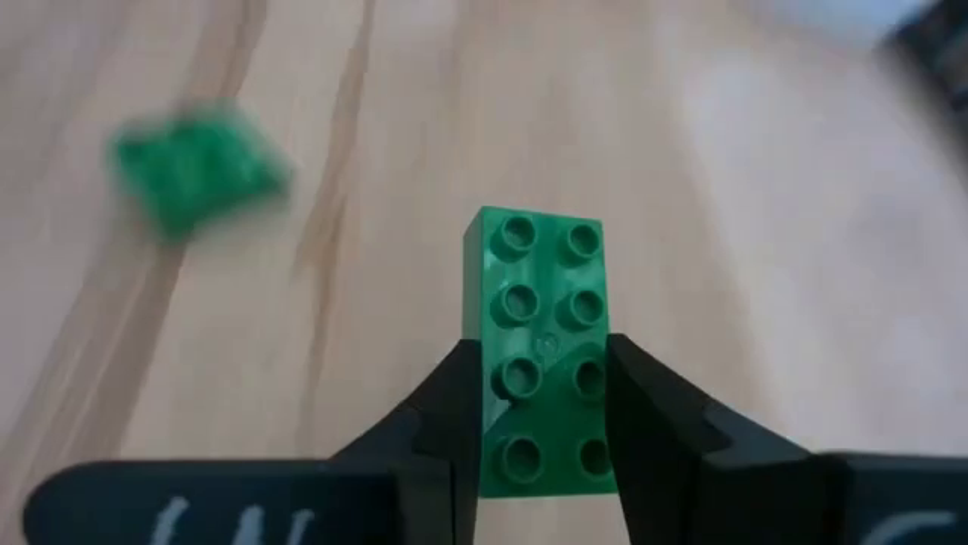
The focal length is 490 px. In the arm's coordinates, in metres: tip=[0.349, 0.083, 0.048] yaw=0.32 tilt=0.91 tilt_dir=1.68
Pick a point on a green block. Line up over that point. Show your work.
Green block: pixel (545, 347)
Spot straight below the gripper: (534, 359)
Gap right in the image ≈ -0.002 m
Gap up in the image ≈ -0.002 m
Image right, in the arm's axes = (cos(yaw), sin(yaw)) = (cos(0.32), sin(0.32)) = (0.949, 0.315)
Image up, in the arm's axes = (-sin(yaw), cos(yaw)) = (-0.315, 0.949)
Move = gap right · image right + gap up · image up = -0.002 · (0.949, 0.315) + (-0.002) · (-0.315, 0.949) = (-0.001, -0.003) m
New position = tip + move = (0.349, 0.083) + (-0.001, -0.003) = (0.348, 0.080) m
Distance to move = √((-0.001)² + (-0.003)²) = 0.003 m
Lined up already (within 0.02 m)? 0.003 < 0.02, so yes
